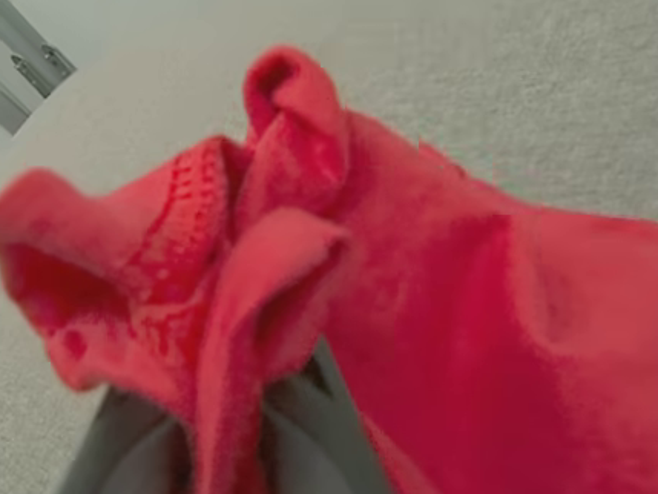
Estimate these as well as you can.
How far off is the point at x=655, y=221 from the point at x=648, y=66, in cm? 7 centimeters.
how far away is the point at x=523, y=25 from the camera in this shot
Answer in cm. 31 centimeters.
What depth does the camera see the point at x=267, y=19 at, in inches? 18 inches.
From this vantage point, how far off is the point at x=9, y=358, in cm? 34 centimeters.
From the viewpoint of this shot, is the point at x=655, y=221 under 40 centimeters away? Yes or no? Yes.
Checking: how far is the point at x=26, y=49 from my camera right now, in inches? 44 inches.
